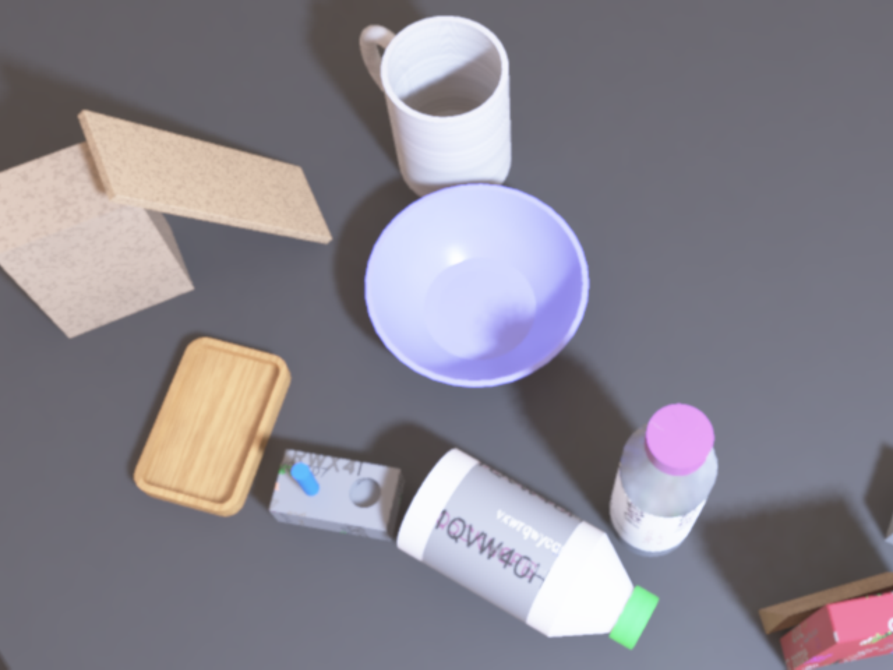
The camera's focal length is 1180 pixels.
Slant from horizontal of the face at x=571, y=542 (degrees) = 24
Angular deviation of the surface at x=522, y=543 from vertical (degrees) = 87
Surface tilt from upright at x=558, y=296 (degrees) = 40
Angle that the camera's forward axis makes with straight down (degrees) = 23
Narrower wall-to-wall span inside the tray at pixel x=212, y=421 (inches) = 2.1
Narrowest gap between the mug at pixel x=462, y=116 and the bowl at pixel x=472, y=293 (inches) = 0.4
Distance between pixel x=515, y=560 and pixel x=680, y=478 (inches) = 4.2
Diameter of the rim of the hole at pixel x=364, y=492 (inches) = 0.7
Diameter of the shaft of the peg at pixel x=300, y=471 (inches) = 0.4
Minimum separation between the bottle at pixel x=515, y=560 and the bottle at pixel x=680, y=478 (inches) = 0.4
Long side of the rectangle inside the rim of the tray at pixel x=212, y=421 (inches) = 3.4
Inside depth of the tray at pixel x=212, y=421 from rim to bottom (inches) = 0.3
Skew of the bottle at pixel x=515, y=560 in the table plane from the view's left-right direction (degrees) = 32
